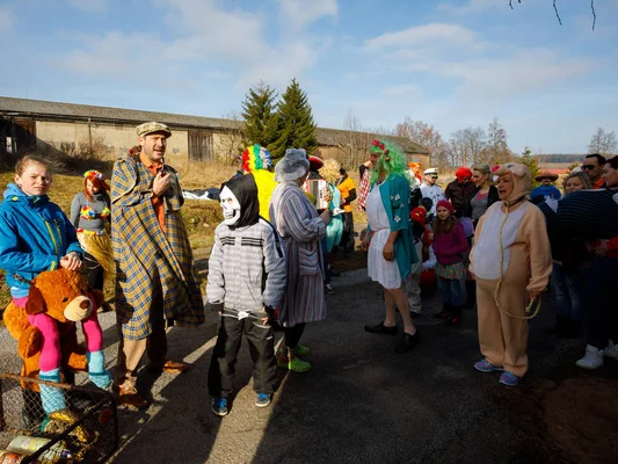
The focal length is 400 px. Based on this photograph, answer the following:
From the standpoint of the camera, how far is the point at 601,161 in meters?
4.39

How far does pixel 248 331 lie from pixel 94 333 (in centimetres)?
113

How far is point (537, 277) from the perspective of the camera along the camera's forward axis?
11.2 feet

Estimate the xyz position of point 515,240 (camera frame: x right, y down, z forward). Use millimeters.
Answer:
(1815, 76, 3527)

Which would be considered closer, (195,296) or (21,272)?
(21,272)

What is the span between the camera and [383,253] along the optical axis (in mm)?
4312

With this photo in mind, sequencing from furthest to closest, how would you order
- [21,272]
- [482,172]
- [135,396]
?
[482,172], [135,396], [21,272]

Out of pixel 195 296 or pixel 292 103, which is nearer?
pixel 195 296

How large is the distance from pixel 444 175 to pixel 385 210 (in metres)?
42.3

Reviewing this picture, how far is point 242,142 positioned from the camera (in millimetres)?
31760

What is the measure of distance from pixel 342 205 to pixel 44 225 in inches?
243

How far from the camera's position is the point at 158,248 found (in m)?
3.43

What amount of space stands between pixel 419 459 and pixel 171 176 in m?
2.93

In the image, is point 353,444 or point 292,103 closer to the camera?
point 353,444

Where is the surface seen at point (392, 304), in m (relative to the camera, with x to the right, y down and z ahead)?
(1.01, 0.88, 4.88)

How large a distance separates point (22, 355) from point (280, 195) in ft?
7.41

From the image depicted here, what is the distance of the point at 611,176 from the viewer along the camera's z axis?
12.9ft

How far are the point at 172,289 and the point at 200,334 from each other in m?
1.66

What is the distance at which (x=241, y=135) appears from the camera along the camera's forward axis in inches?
1341

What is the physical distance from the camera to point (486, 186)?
6.50m

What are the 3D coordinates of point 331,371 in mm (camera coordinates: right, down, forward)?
(222, 1391, 4028)

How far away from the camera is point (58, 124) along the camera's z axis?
97.2 ft

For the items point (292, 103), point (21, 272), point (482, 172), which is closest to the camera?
point (21, 272)
